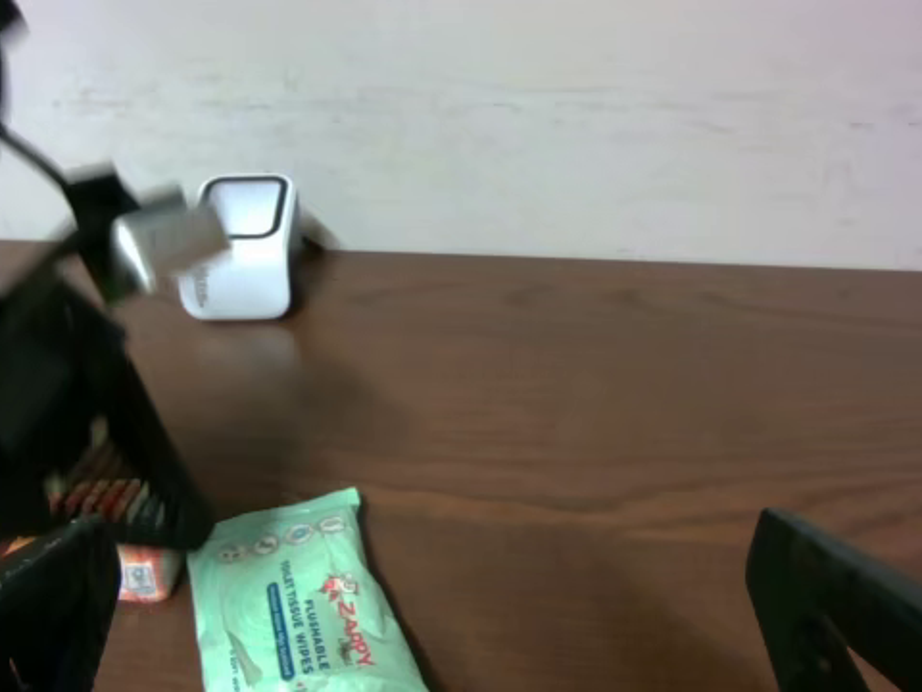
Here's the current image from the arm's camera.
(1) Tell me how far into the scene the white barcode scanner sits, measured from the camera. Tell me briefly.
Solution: It's 48.6 centimeters away.
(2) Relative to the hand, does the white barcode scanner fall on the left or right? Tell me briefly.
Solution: Hmm, left.
